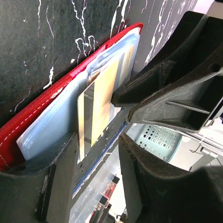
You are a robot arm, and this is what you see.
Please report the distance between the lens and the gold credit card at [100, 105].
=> 153mm.
